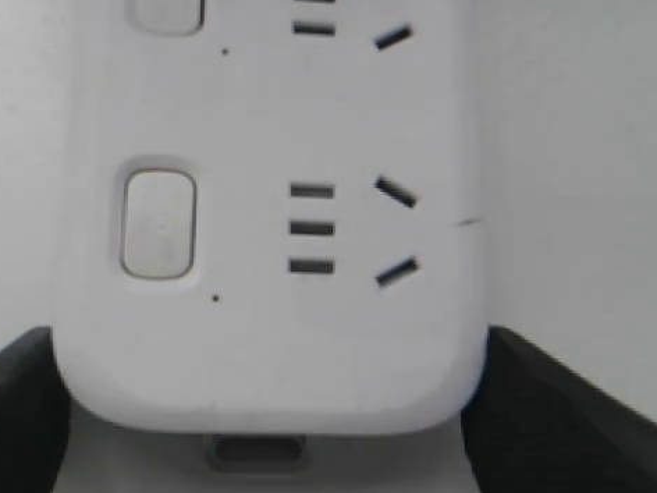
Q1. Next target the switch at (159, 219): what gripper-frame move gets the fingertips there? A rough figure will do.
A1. 2 centimetres left / 3 centimetres up / 0 centimetres forward.

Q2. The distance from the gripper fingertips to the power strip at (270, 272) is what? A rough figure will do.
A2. 3 centimetres.

